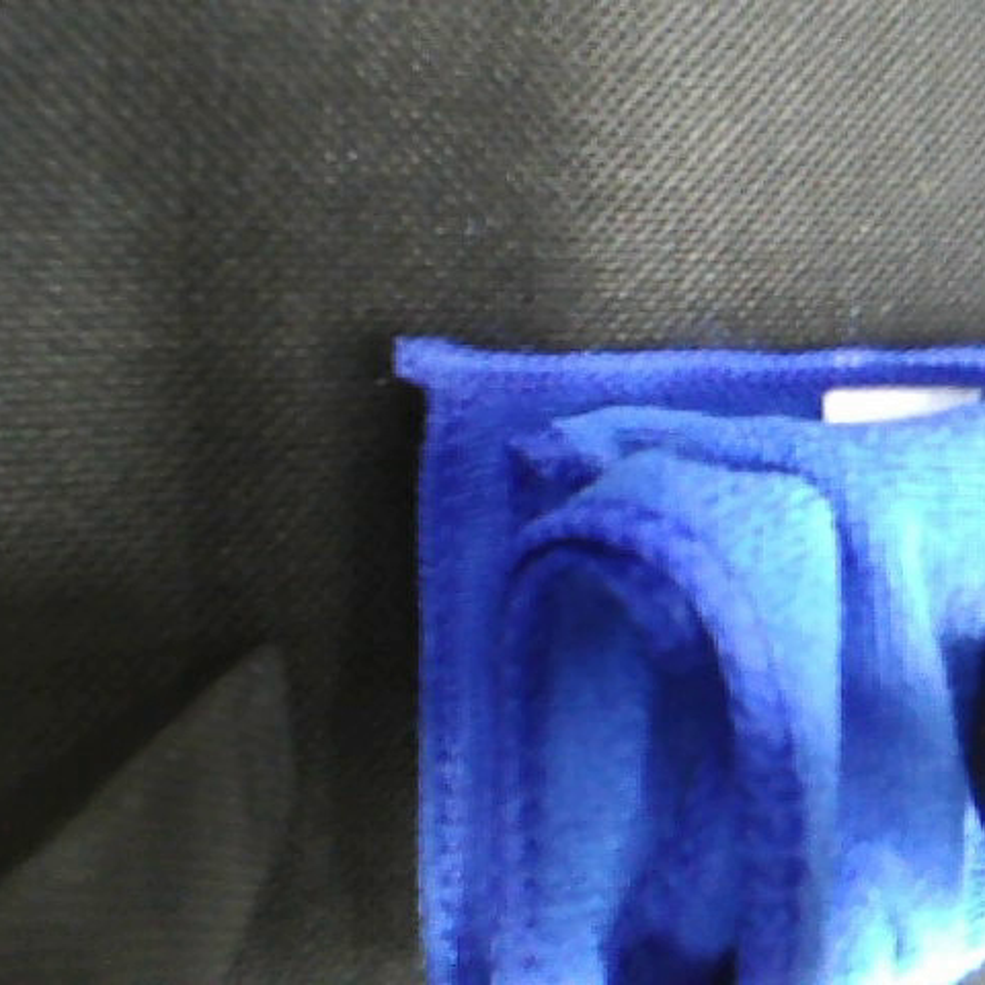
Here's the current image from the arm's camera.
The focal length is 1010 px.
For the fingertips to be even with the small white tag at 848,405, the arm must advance 2.8 cm.
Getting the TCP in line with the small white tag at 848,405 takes 3.0 cm to the right and 2.9 cm up.
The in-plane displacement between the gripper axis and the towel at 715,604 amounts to 0.8 cm to the right and 2.4 cm up.
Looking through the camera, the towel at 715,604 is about 9.6 cm away.
